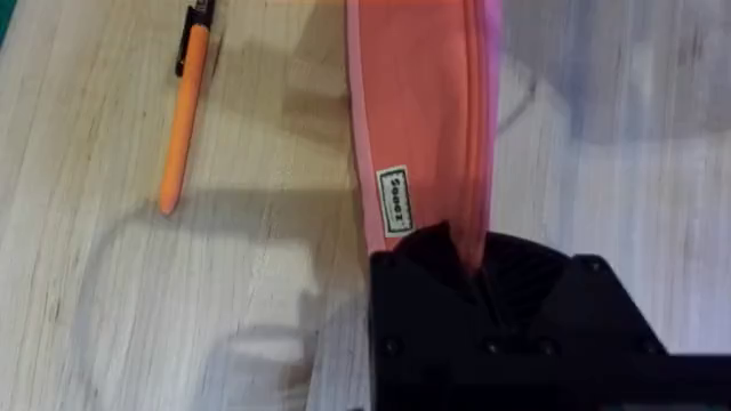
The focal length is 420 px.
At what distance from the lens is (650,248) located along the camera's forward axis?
0.958 ft

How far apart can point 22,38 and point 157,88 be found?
0.260ft

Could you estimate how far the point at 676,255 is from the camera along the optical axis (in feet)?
0.97

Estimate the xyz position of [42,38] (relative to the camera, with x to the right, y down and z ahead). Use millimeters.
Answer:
(-188, -101, 244)

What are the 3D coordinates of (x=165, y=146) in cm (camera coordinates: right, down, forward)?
(-11.8, -3.8, 24.9)

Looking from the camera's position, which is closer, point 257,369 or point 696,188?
point 257,369

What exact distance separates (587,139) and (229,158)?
244 millimetres

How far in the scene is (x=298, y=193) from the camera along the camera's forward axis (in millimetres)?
258

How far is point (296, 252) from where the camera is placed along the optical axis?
0.25 metres

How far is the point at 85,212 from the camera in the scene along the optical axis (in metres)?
0.24

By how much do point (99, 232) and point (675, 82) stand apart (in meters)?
0.41

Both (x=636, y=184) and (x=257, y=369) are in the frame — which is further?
(x=636, y=184)

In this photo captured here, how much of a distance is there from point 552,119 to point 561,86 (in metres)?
0.03

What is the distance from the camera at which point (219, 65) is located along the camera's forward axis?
25.8 cm

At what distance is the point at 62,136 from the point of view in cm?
24.1

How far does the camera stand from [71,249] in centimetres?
23.6

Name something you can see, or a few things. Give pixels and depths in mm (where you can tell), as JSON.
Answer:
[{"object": "bag", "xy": [422, 126]}, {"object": "orange pen", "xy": [183, 114], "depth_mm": 246}]
